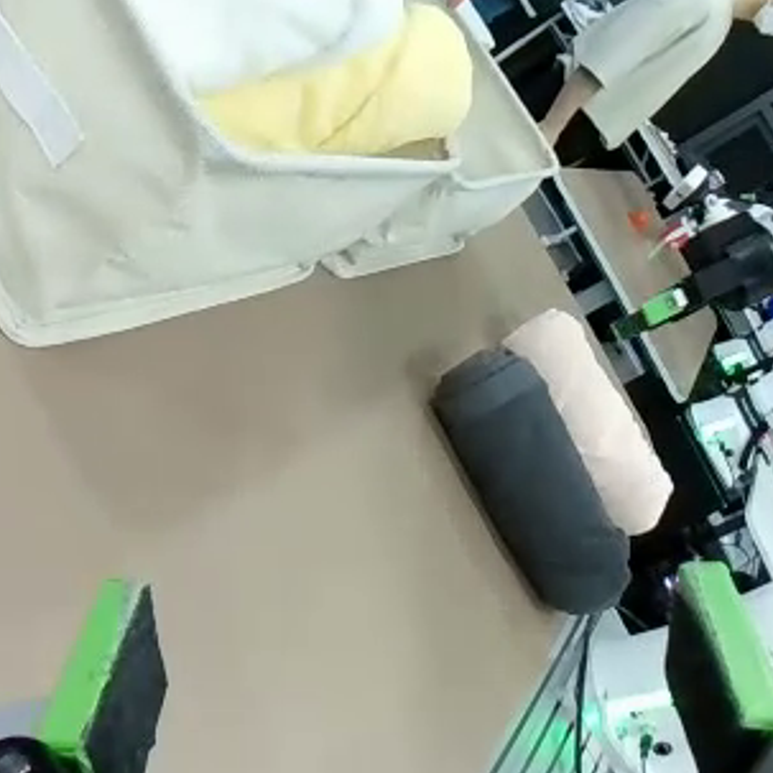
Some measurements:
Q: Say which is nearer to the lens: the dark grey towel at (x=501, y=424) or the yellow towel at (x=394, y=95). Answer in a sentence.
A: Between the dark grey towel at (x=501, y=424) and the yellow towel at (x=394, y=95), the one that comes first in depth is the yellow towel.
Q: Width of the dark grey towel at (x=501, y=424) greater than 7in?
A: no
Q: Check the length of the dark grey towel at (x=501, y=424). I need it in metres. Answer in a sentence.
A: The longest measurement of the dark grey towel at (x=501, y=424) is around 0.20m.
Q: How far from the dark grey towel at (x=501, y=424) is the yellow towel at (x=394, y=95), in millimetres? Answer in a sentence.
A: Taking depth into account, the yellow towel at (x=394, y=95) and the dark grey towel at (x=501, y=424) are 249mm apart.
